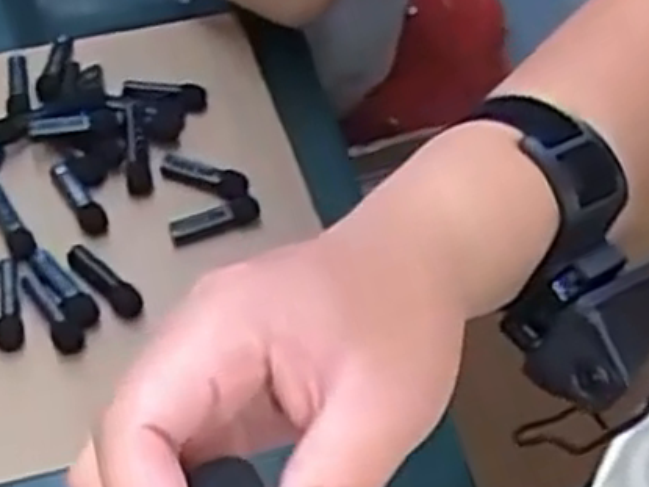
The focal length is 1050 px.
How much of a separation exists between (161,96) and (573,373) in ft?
1.68

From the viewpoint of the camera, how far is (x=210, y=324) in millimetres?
244

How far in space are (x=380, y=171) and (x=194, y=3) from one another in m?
0.21

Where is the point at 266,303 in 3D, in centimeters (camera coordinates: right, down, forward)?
(-1.4, 1.4, 25.0)

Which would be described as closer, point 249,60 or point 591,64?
point 591,64

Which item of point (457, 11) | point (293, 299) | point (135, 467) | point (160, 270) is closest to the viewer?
point (135, 467)

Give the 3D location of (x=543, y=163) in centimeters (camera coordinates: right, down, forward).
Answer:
(6.9, -2.6, 34.3)

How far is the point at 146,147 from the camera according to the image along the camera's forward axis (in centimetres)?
75.6

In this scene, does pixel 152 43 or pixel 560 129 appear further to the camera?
pixel 152 43

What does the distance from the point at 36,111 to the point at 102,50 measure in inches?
3.66

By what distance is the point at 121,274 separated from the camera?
70.9 cm

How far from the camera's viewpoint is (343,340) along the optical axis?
25.8 cm

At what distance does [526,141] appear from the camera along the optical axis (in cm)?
34.5

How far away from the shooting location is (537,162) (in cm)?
34.2

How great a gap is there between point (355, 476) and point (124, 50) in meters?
0.63

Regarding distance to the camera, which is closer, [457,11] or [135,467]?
[135,467]

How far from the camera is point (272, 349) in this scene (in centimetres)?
24.9

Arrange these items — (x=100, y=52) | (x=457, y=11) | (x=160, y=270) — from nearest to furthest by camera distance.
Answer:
(x=160, y=270), (x=100, y=52), (x=457, y=11)

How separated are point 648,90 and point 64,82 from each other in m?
0.50

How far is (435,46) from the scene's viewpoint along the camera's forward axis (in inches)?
45.81

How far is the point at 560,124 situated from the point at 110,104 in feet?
1.57

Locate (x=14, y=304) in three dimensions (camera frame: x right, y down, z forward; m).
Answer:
(-0.202, 0.040, 0.673)

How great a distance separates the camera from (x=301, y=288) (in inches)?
10.12
